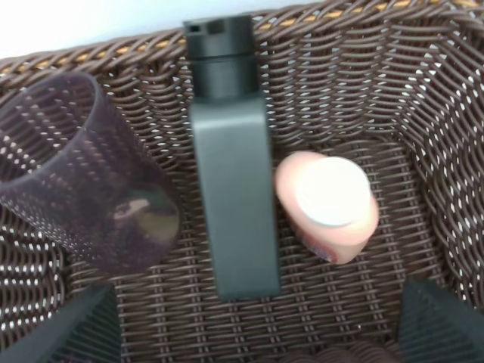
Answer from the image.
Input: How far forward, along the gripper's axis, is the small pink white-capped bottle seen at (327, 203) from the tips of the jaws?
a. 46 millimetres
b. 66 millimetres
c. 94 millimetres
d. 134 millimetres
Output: b
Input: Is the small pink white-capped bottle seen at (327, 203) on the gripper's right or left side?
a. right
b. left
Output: a
